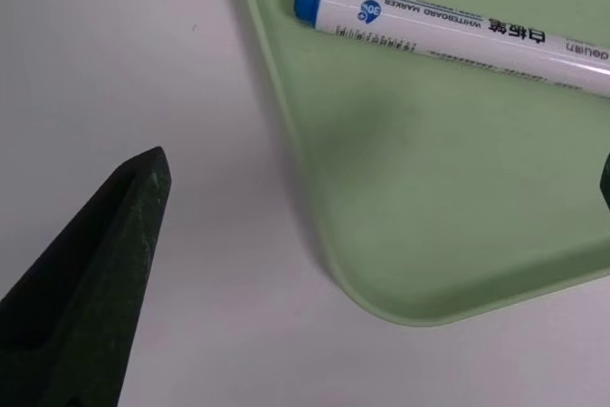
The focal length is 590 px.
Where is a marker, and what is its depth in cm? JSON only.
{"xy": [349, 10], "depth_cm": 17.8}
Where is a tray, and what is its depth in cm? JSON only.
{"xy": [450, 153], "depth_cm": 20.1}
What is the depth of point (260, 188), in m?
0.203
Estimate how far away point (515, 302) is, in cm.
20.5
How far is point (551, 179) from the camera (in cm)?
20.3
